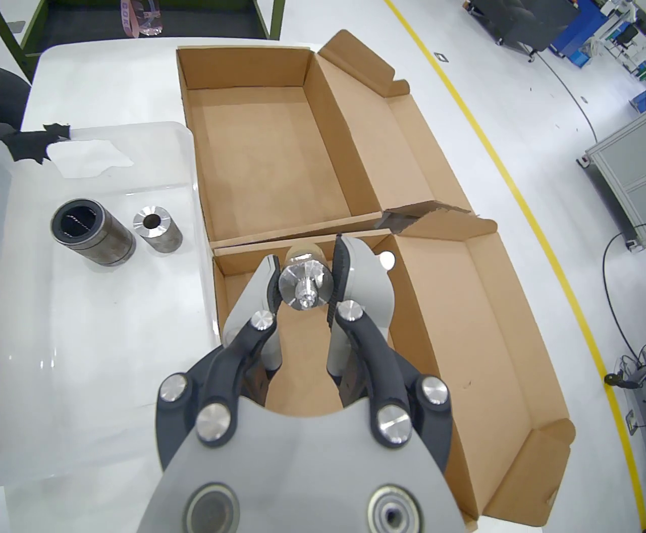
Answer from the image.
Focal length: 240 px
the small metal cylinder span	2.3 in.
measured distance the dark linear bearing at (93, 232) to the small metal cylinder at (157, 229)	2.2 in.
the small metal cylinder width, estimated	1.5 in.
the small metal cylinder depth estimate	10.1 in.
